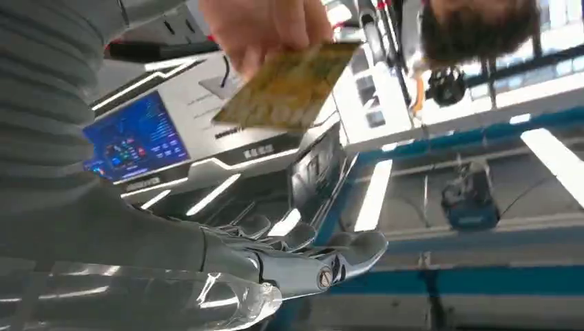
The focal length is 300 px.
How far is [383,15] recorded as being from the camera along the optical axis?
1.703m

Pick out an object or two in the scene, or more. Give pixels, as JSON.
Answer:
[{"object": "gold card", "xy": [289, 85]}]
